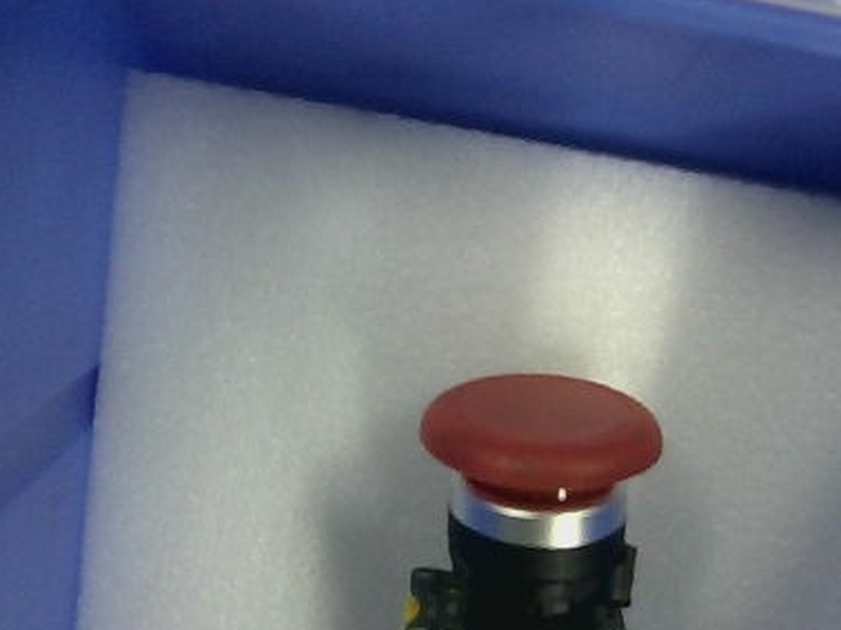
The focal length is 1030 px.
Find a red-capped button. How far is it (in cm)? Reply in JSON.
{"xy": [531, 438], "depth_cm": 16.1}
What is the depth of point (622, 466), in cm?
16.3
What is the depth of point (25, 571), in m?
0.17
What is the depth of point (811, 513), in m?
0.19
